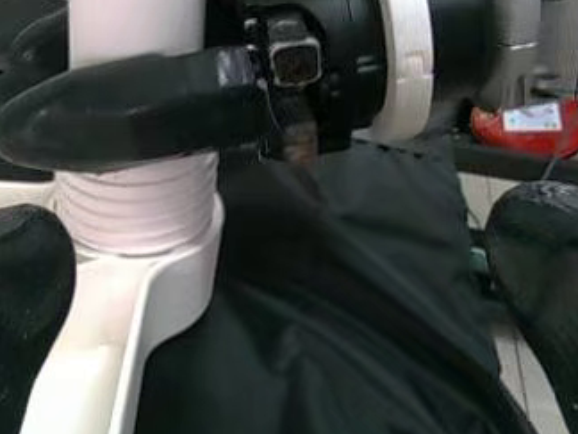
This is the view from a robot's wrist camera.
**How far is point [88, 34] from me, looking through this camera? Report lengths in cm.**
19.7 centimetres

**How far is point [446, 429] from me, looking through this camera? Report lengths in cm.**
24.7 centimetres

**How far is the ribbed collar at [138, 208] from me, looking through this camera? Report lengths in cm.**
22.1 centimetres

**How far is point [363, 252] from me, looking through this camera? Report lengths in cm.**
30.1 centimetres

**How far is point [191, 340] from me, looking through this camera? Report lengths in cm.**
25.3 centimetres

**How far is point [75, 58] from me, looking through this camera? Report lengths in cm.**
20.5 centimetres

